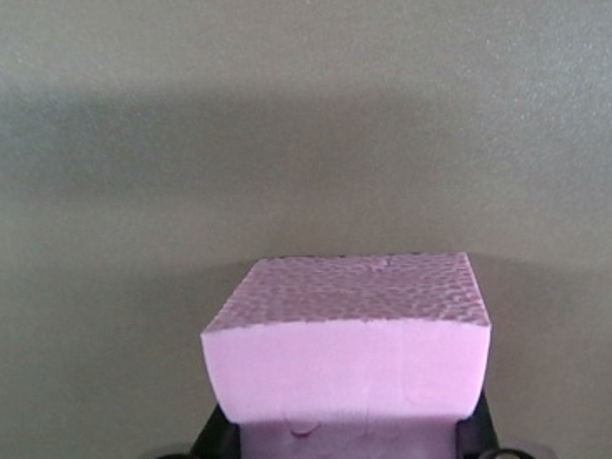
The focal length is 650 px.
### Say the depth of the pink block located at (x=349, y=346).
133 mm

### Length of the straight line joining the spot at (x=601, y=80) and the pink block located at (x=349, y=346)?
105 mm

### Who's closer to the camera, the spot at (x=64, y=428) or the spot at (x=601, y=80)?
The spot at (x=601, y=80)

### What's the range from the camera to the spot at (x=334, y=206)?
187 mm

